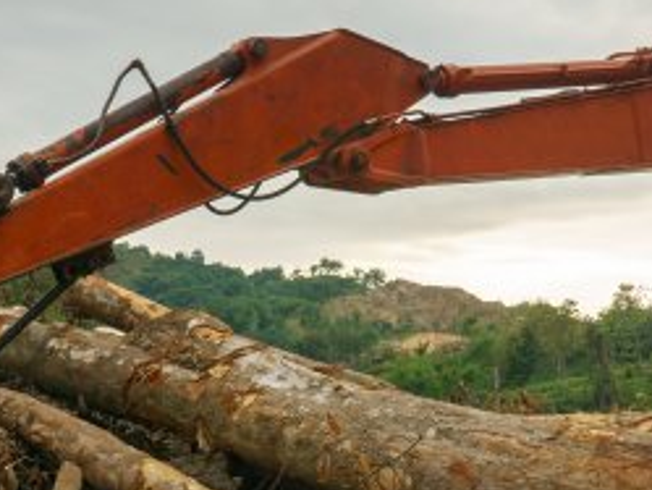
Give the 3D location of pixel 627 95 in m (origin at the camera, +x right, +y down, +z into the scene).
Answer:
(1.74, -0.85, 7.13)

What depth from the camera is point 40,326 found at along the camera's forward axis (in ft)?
23.0

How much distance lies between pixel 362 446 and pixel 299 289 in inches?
1728

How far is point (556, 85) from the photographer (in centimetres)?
699

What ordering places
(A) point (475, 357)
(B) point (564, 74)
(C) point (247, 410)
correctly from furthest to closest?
(A) point (475, 357)
(B) point (564, 74)
(C) point (247, 410)

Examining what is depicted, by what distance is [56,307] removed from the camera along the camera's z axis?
8.11 m

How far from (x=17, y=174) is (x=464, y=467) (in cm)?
232

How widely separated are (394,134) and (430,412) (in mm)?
1718

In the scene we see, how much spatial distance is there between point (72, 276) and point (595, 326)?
26460mm

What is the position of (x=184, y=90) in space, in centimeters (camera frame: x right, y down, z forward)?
(-66, -71, 575)

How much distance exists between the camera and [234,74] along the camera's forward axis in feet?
19.4

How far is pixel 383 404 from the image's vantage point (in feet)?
17.6

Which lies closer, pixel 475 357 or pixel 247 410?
pixel 247 410

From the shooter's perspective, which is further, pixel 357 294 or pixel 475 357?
pixel 357 294

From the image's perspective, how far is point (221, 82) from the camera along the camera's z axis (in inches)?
232

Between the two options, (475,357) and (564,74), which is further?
(475,357)

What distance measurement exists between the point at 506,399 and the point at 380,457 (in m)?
6.12

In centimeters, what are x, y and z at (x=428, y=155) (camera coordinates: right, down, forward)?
(54, -47, 652)

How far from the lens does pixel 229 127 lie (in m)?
5.77

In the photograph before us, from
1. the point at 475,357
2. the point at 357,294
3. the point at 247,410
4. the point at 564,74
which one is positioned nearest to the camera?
the point at 247,410

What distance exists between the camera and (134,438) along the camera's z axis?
6.25 m

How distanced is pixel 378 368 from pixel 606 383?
5.21m

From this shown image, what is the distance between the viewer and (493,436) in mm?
4934
